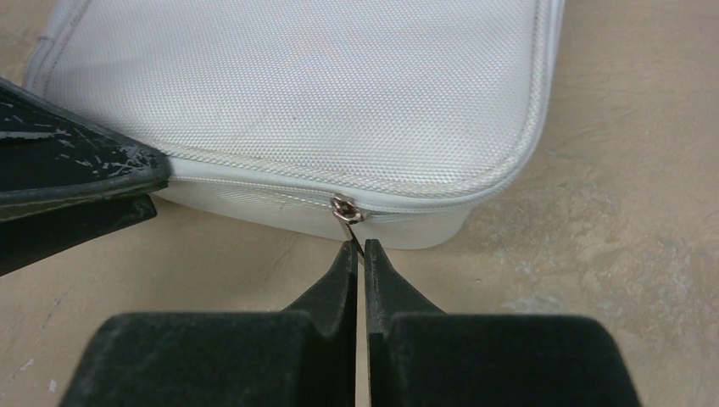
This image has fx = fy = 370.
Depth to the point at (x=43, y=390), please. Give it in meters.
Estimated at 0.210 meters.
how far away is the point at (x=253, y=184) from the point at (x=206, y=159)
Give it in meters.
0.021 meters
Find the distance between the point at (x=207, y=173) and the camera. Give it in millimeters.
Around 141 millimeters.
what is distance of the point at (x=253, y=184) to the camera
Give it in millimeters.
Roughly 139 millimeters.
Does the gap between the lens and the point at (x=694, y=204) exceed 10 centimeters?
Yes
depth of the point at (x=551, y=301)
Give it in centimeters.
It's 20.2 centimeters away.
